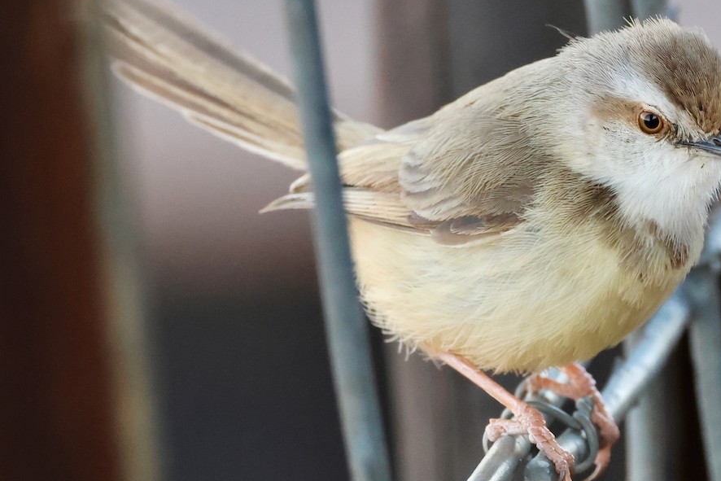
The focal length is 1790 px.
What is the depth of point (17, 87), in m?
0.153
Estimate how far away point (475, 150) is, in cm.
24.3
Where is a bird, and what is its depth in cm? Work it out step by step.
Position in the image: (490, 190)
Edge pixels: (114, 68), (695, 254)
Size in the image = √((695 - 114)² + (254 - 68)²) = 610 px
Real size ≈ 8.2 cm
Depth = focal length × real size / size in the image = 1790 × 8.2 / 610 = 24.1 cm
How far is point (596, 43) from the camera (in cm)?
22.3
